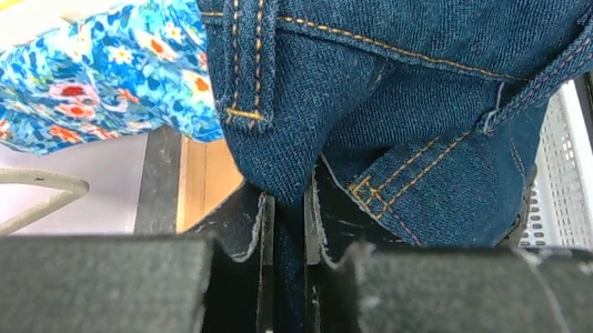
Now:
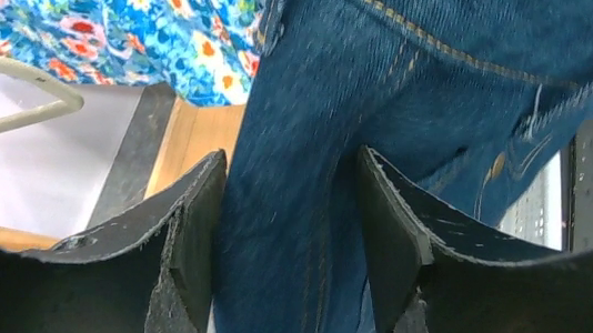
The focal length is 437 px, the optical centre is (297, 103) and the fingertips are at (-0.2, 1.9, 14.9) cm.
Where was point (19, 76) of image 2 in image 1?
[16, 180]
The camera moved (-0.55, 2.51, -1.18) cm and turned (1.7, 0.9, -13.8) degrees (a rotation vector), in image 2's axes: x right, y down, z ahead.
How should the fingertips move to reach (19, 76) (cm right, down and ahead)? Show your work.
Same point in image 1: (16, 180)
Lens distortion: small
Without the rotation = (16, 180) rotated by (-1.7, -0.9, 13.8) degrees = (-7, 123)
Disparity in y = 123 - 76 = 47 px
Pixels from centre = 123 - 103 = 20 px
Depth = (focal length * move down - pixels from centre * move ahead) / disparity = (437 * 2.51 - 20 * (-1.18)) / 47 = (1096.87 - (-23.6)) / 47 = 1120.47 / 47 = 23.8 cm
Right of the camera: about -15.3 cm
Down from the camera: about -1.5 cm
Offset = (right, down, depth) - fingertips = (-15.3, -1.5, 23.8) - (-0.2, 1.9, 14.9) = (-15.1, -3.4, 8.9) cm
Between the fingers? no
